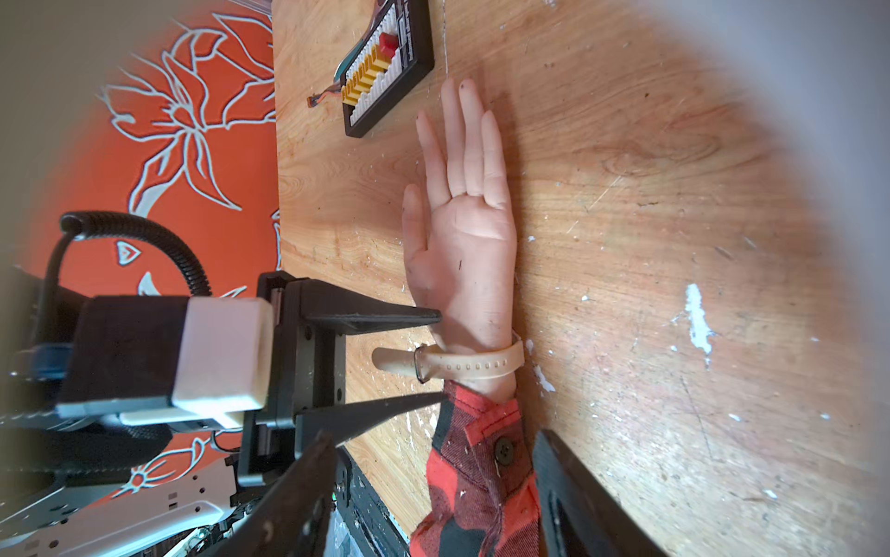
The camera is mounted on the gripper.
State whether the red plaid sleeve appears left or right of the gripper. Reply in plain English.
That's right.

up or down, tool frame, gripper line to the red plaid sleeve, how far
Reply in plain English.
Estimate: 0.118 meters down.

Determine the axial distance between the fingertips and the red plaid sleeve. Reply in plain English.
About 0.042 meters.

